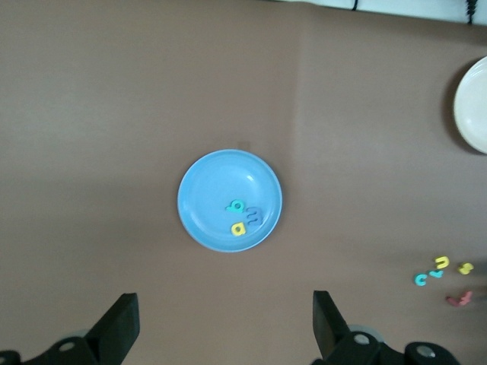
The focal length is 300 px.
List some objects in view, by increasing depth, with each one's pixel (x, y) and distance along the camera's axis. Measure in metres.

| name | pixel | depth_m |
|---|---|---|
| blue plate | [230, 201] | 0.583 |
| yellow letter | [238, 229] | 0.586 |
| yellow letter | [441, 261] | 0.610 |
| yellow letter | [465, 268] | 0.614 |

